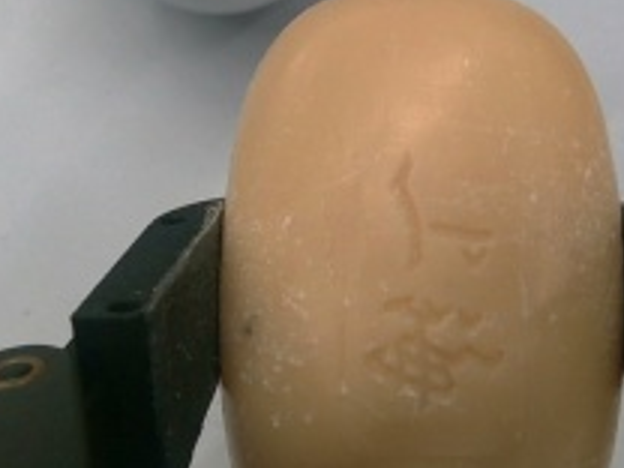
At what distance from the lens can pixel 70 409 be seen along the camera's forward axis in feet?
0.224

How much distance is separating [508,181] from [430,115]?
1.4cm

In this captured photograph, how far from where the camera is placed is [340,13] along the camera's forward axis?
10.0 cm

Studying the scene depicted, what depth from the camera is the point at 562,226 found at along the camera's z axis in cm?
8.5

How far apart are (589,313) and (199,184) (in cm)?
12.7

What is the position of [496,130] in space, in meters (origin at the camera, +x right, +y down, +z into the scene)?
(0.025, -0.014, 0.086)

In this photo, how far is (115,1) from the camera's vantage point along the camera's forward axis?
0.669 ft

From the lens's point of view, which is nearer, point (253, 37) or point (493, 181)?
point (493, 181)

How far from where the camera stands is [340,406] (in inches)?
3.21

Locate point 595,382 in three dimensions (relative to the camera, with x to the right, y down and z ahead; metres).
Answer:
(0.039, 0.021, 0.086)

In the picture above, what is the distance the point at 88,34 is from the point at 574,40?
5.66 inches

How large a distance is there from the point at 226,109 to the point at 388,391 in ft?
0.429

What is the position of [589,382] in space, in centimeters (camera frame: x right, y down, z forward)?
(3.8, 2.0, 8.5)

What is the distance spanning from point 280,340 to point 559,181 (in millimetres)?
43

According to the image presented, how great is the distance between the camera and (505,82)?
8.9 cm

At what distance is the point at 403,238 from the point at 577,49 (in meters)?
0.136

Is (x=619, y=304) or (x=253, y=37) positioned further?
(x=253, y=37)

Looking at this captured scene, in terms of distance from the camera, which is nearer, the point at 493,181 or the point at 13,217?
the point at 493,181

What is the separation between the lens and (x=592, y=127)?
94 mm

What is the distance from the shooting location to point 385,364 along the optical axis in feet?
0.264

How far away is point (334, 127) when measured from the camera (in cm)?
9.0
